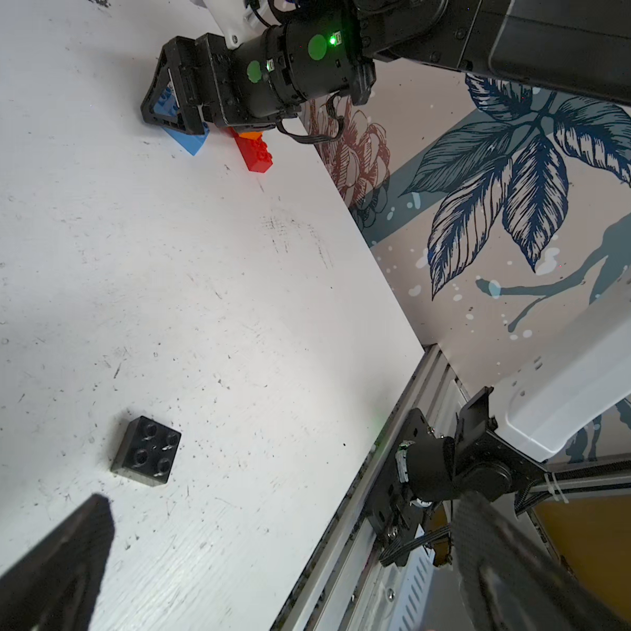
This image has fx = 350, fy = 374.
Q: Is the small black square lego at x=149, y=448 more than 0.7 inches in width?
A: Yes.
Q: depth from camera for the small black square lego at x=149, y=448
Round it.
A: It's 9 inches away.
